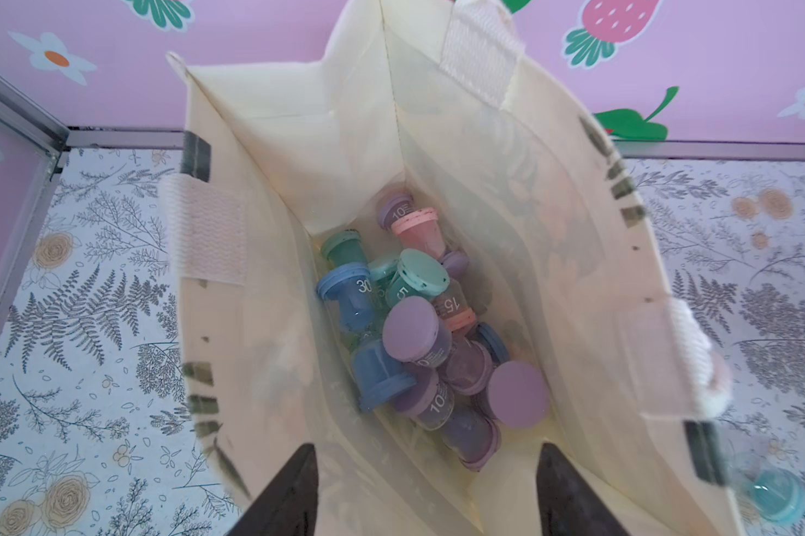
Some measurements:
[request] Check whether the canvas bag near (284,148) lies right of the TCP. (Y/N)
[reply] N
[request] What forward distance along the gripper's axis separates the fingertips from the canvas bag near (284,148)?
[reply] approx. 14.5 cm
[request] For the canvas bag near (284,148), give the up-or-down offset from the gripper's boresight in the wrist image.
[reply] up: 4.2 cm
